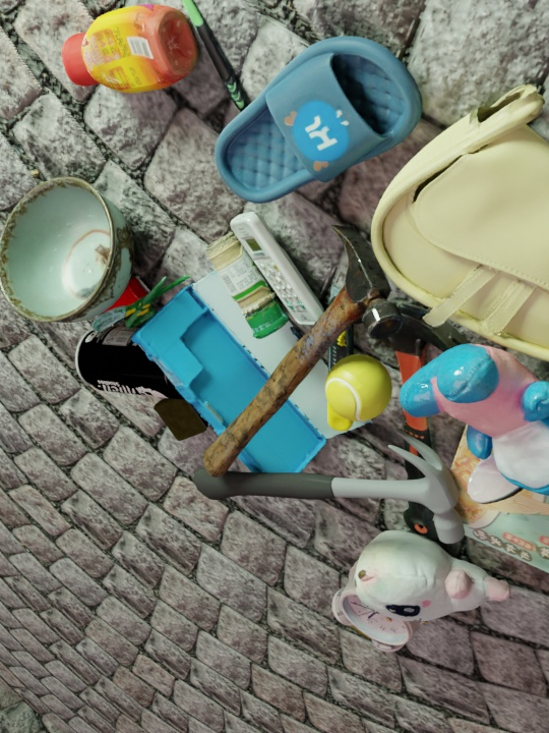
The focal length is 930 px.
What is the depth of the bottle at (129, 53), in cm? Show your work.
Edges: (62, 61), (195, 37)
True size across the view ≈ 12.2 cm
Size in the image = √((195 - 62)² + (61 - 37)²) = 135 px
Distance = focal length · true size / size in the image = 930 · 12.2 / 135 = 84.0 cm
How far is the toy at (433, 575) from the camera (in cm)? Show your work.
Edges: (376, 537), (504, 600)
True size across the view ≈ 16.6 cm
Size in the image = √((504 - 376)² + (600 - 537)²) = 143 px
Distance = focal length · true size / size in the image = 930 · 16.6 / 143 = 108.0 cm
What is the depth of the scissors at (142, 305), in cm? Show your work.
Edges: (93, 331), (189, 276)
True size across the view ≈ 12.3 cm
Size in the image = √((189 - 93)² + (331 - 276)²) = 111 px
Distance = focal length · true size / size in the image = 930 · 12.3 / 111 = 103.1 cm
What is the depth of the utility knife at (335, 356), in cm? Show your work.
Edges: (341, 333), (340, 432)
True size across the view ≈ 10.3 cm
Size in the image = √((341 - 340)² + (432 - 333)²) = 99 px
Distance = focal length · true size / size in the image = 930 · 10.3 / 99 = 96.8 cm
